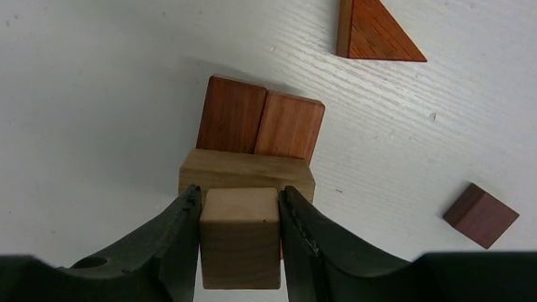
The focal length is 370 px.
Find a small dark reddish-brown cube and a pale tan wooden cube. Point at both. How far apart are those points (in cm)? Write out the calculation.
Small dark reddish-brown cube: pixel (478, 216), depth ~ 22.5 cm
Pale tan wooden cube: pixel (241, 228), depth ~ 12.6 cm
Difference across the image ~ 14.8 cm
Depth difference = 22.5 - 12.6 = 9.9 cm
Total distance = sqrt(difference across the image**2 + depth difference**2) = sqrt(14.8**2 + 9.9**2) = 17.8 cm
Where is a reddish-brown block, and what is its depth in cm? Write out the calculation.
Location: (234, 102)
Opposite edges: (223, 151), (239, 81)
Size in pixels = sqrt((239 - 223)**2 + (151 - 81)**2) = 72 px
Real size ~ 3.6 cm
Distance = focal length * real size / size in pixels = 370 * 3.6 / 72 = 18.5 cm
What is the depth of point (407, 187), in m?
0.233
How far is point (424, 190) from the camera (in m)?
0.234
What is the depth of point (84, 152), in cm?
23.3
